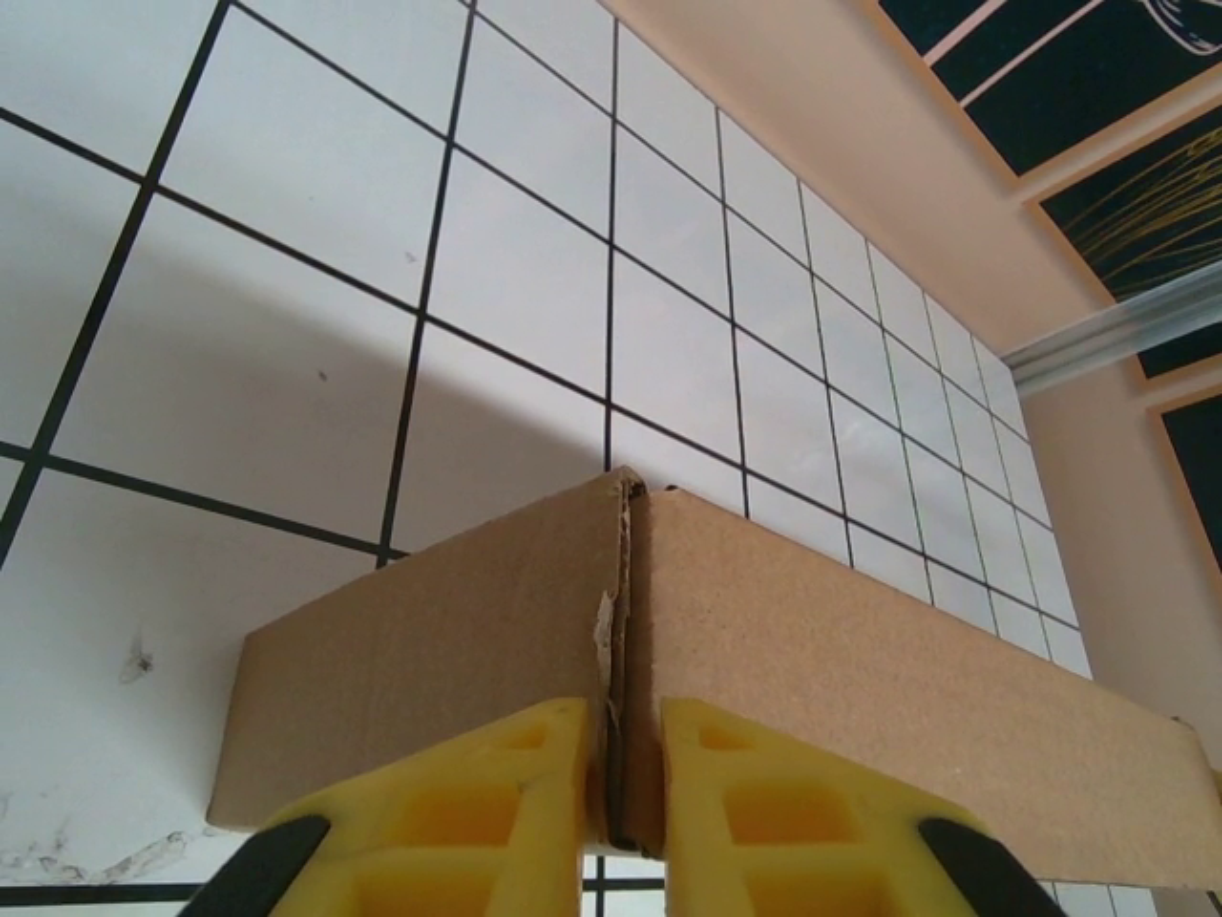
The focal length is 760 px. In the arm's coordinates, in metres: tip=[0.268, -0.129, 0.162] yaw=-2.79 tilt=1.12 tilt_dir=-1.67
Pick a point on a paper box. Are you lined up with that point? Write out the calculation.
Paper box: at (917, 669)
Where the gripper would land, going straight down: (618, 737)
Gap right in the picture ≈ 0.076 m
Gap up in the picture ≈ 0.019 m
Picture right, in the arm's axes = (cos(yaw), sin(yaw)) = (cos(-2.79), sin(-2.79)) = (-0.939, -0.344)
Picture up, in the arm's axes = (-sin(yaw), cos(yaw)) = (0.344, -0.939)
Move = gap right * picture right + gap up * picture up = 0.076 * (-0.939, -0.344) + 0.019 * (0.344, -0.939) = (-0.065, -0.044) m
New position = tip + move = (0.268, -0.129) + (-0.065, -0.044) = (0.203, -0.173) m
Length of the move = sqrt((-0.065)^2 + (-0.044)^2) = 0.078 m
Lined up (within 0.02 m)? 0.078 >= 0.02, so no
